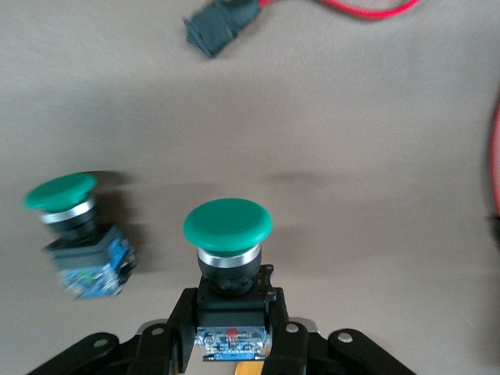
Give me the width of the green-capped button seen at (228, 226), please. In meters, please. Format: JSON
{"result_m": 0.036}
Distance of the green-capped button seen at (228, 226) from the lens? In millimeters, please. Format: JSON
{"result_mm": 127}
